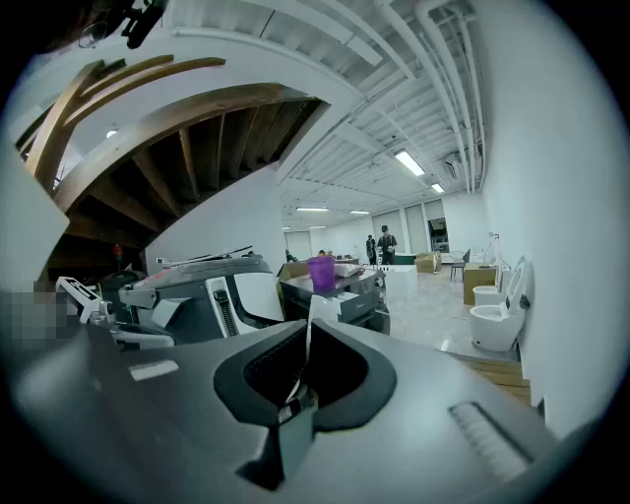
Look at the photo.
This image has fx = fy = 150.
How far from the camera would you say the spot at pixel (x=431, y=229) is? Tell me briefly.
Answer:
Looking through the camera, the spot at pixel (x=431, y=229) is about 422.3 centimetres away.
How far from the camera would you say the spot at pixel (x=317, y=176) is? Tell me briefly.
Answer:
Looking through the camera, the spot at pixel (x=317, y=176) is about 306.9 centimetres away.
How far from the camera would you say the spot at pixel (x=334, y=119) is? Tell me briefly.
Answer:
Looking through the camera, the spot at pixel (x=334, y=119) is about 127.2 centimetres away.
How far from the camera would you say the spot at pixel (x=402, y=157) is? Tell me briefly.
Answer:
Looking through the camera, the spot at pixel (x=402, y=157) is about 183.0 centimetres away.
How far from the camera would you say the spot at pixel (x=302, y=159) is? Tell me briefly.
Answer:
Looking through the camera, the spot at pixel (x=302, y=159) is about 199.9 centimetres away.
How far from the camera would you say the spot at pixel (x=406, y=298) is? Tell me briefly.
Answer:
Looking through the camera, the spot at pixel (x=406, y=298) is about 278.1 centimetres away.
